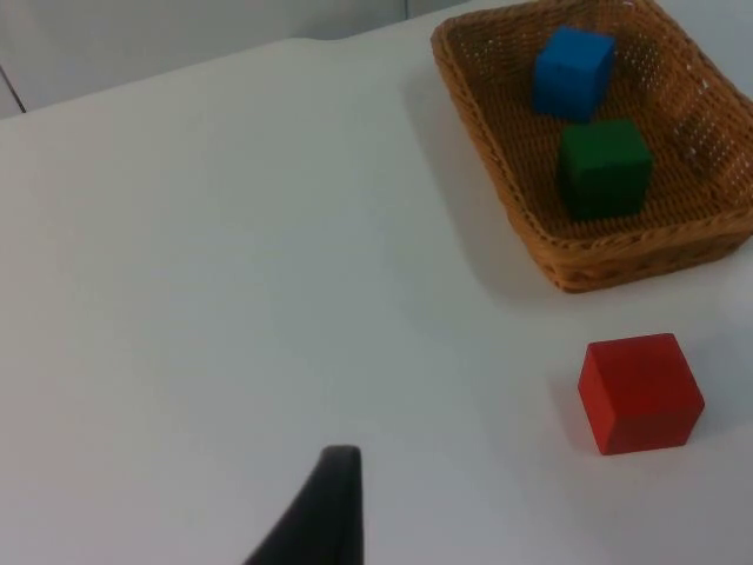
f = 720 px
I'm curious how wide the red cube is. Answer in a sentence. The span of the red cube from edge to edge is 6.6 centimeters.
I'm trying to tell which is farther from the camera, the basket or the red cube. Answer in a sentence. Comparing how far the basket and the red cube are from the camera, the farther is the basket.
